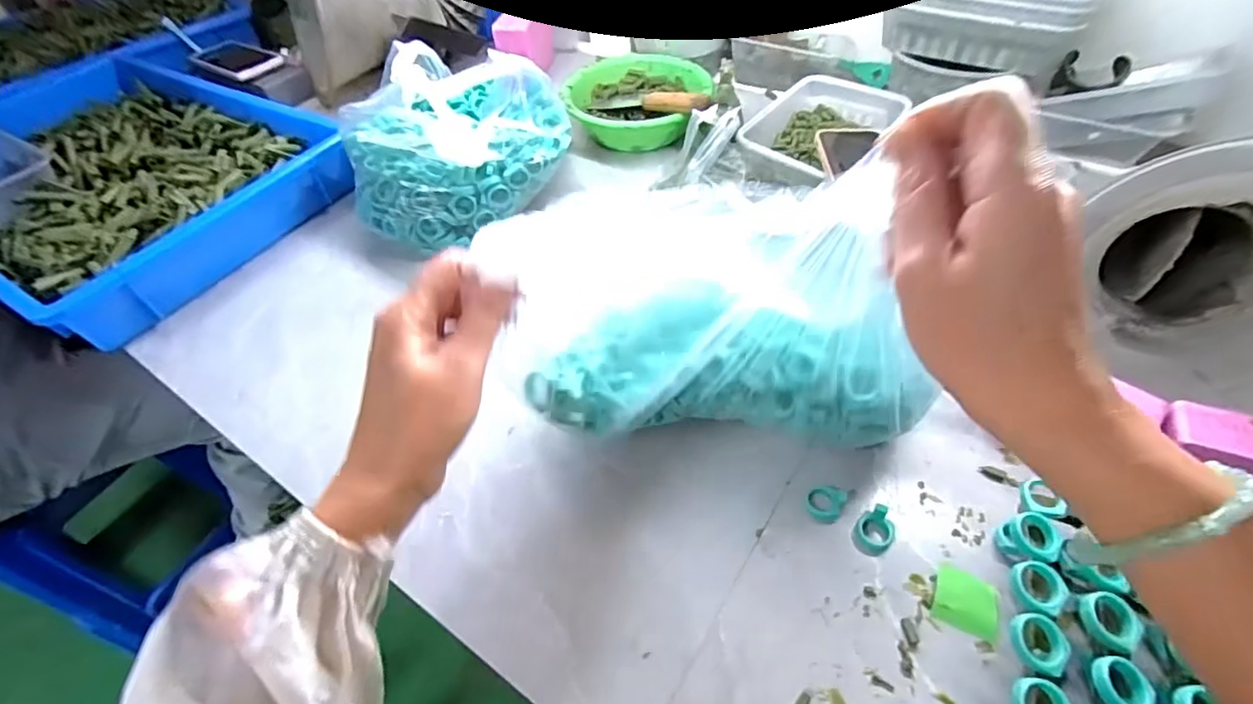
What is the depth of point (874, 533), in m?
0.39
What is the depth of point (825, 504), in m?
0.41
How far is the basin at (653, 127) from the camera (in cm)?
80.3
